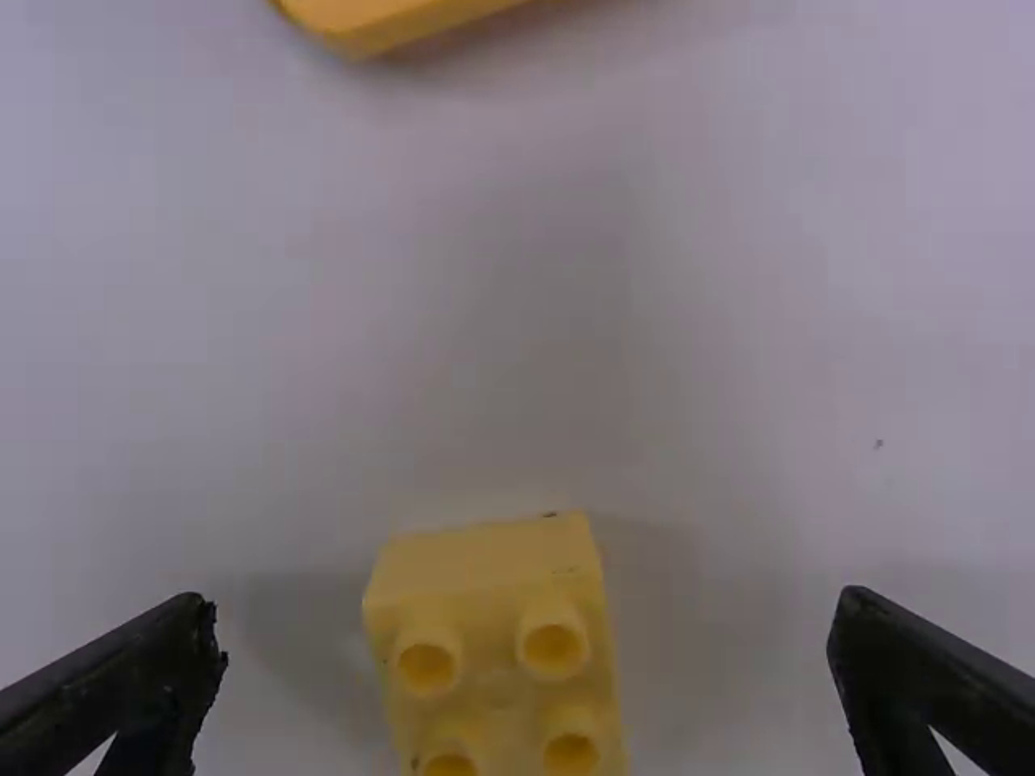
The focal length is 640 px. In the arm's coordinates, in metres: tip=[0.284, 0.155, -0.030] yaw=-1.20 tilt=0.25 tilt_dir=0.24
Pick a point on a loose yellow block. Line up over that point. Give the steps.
Loose yellow block: at (484, 566)
Where the gripper would land: (524, 627)
Offset right in the image ≈ -0.005 m
Offset up in the image ≈ 0.014 m
Image right, in the arm's axes = (cos(yaw), sin(yaw)) = (cos(-1.20), sin(-1.20)) = (0.362, -0.932)
Image up, in the arm's axes = (-sin(yaw), cos(yaw)) = (0.932, 0.362)
Move = offset right × image right + offset up × image up = -0.005 × (0.362, -0.932) + 0.014 × (0.932, 0.362) = (0.011, 0.010) m
New position = tip + move = (0.284, 0.155) + (0.011, 0.010) = (0.295, 0.165) m
Distance to move = √(0.011² + 0.010²) = 0.015 m
Lined up to begin with (within 0.02 m)? 0.015 < 0.02, so yes
